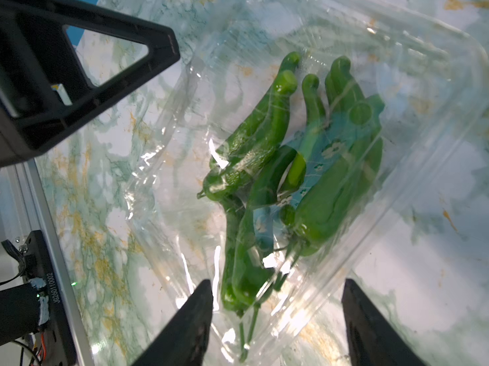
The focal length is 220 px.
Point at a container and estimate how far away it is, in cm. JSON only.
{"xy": [419, 64], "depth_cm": 13.6}
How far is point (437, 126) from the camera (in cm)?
13.1
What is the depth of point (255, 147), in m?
0.14
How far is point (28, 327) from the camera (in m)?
0.30
